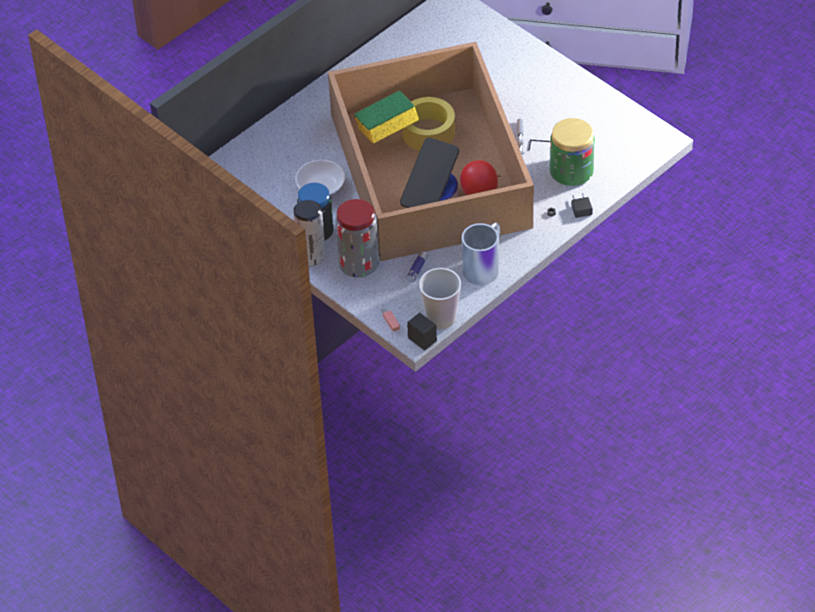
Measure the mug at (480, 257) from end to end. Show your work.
Actual span ≈ 11.4 cm
Edges: (480, 223), (480, 285)
Apparent span = 285 - 223 = 62 px
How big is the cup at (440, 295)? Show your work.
Actual span ≈ 11.1 cm
Edges: (440, 268), (440, 328)
Apparent span = 328 - 268 = 60 px
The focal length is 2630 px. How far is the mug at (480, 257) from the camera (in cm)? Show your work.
Distance from the camera = focal length * actual span / apparent span = 2630 * 11.4 / 62 = 483.6 cm
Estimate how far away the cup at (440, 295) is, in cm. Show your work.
Distance from the camera = focal length * actual span / apparent span = 2630 * 11.1 / 60 = 486.6 cm
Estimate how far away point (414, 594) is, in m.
5.506
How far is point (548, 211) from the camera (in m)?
5.017
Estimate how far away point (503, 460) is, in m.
5.724
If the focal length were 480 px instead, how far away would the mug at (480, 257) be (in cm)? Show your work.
Distance from the camera = focal length * actual span / apparent span = 480 * 11.4 / 62 = 88.3 cm
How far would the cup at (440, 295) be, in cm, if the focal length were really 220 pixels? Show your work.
Distance from the camera = focal length * actual span / apparent span = 220 * 11.1 / 60 = 40.7 cm
